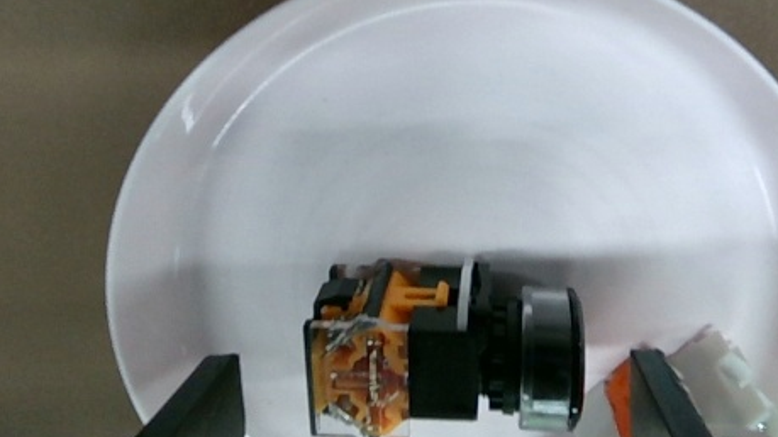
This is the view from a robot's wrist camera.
Any pale pink plate in view? Answer: yes
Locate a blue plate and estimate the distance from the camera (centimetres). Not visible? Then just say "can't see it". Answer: can't see it
